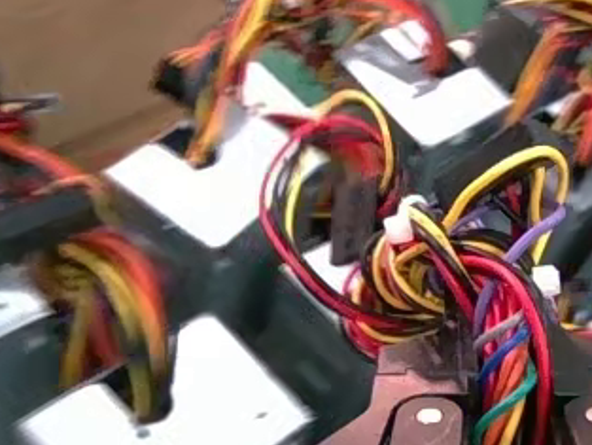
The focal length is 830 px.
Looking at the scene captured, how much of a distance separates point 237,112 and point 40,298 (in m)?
0.123

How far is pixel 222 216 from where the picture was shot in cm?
36.0

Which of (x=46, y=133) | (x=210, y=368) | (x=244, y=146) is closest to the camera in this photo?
(x=210, y=368)

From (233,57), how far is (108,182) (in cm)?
7.7

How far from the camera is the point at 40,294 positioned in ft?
1.129

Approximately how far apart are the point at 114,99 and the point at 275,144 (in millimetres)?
210

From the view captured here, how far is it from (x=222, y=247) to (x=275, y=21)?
12.9cm

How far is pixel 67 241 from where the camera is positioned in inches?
13.51

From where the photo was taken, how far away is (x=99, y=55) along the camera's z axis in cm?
54.0

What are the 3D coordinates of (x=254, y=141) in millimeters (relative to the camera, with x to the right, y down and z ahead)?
(-17, -36, 393)

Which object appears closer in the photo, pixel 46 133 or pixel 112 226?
pixel 112 226

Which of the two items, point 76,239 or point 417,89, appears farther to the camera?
point 417,89

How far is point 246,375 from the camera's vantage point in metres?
0.314

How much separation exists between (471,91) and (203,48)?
145 millimetres

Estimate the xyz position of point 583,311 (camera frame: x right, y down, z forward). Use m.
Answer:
(0.138, 0.042, 0.379)

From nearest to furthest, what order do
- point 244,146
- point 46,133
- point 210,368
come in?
point 210,368, point 244,146, point 46,133

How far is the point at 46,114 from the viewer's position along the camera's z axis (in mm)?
543

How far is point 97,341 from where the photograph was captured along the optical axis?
0.366 metres

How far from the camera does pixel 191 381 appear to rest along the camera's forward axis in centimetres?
30.9

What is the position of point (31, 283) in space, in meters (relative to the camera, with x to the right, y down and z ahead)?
(-0.101, 0.025, 0.343)

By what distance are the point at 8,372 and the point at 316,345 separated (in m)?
0.128

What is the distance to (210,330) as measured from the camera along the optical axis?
32.6 centimetres
